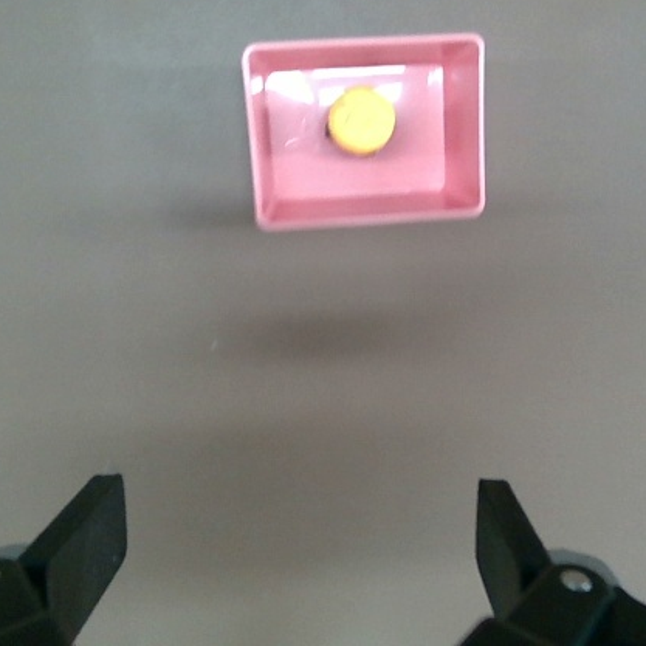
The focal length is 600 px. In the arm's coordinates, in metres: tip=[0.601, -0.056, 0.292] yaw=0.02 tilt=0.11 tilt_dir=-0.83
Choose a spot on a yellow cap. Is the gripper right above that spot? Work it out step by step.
Yellow cap: at (361, 115)
Going straight down, the gripper lands at: (298, 279)
Offset right in the picture ≈ 0.039 m
Offset up in the picture ≈ 0.113 m
Picture right, in the arm's axes = (cos(yaw), sin(yaw)) = (cos(0.02), sin(0.02)) = (1.000, 0.020)
Picture up, in the arm's axes = (-sin(yaw), cos(yaw)) = (-0.020, 1.000)
Move = offset right * picture right + offset up * picture up = 0.039 * (1.000, 0.020) + 0.113 * (-0.020, 1.000) = (0.037, 0.114) m
Goal = tip + move = (0.601, -0.056) + (0.037, 0.114) = (0.638, 0.058) m
Distance to move = sqrt(0.037^2 + 0.114^2) = 0.120 m
Lined up (within 0.02 m)? 0.120 >= 0.02, so no
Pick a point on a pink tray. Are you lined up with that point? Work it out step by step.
Pink tray: at (426, 174)
Going straight down, the gripper lands at: (298, 279)
Offset right in the picture ≈ 0.096 m
Offset up in the picture ≈ 0.076 m
Picture right, in the arm's axes = (cos(yaw), sin(yaw)) = (cos(0.02), sin(0.02)) = (1.000, 0.020)
Picture up, in the arm's axes = (-sin(yaw), cos(yaw)) = (-0.020, 1.000)
Move = offset right * picture right + offset up * picture up = 0.096 * (1.000, 0.020) + 0.076 * (-0.020, 1.000) = (0.094, 0.078) m
Goal = tip + move = (0.601, -0.056) + (0.094, 0.078) = (0.695, 0.022) m
Distance to move = sqrt(0.094^2 + 0.078^2) = 0.122 m
Lined up (within 0.02 m)? 0.122 >= 0.02, so no
